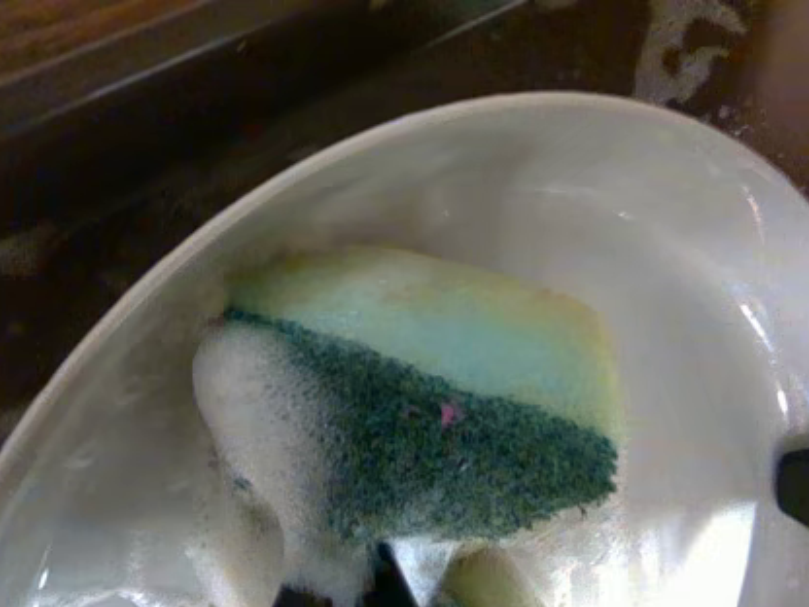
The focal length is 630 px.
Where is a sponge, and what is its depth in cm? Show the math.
Pixel: (454, 358)
Opposite edges: (419, 256), (423, 536)
Size in pixels = √((423 − 419)² + (536 − 256)²) = 280 px
Actual size ≈ 4.0 cm
Distance = focal length × actual size ÷ size in pixels = 630 × 4.0 ÷ 280 = 9.0 cm
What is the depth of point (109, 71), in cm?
8.3
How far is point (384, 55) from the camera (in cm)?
9.7
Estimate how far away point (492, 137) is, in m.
0.100
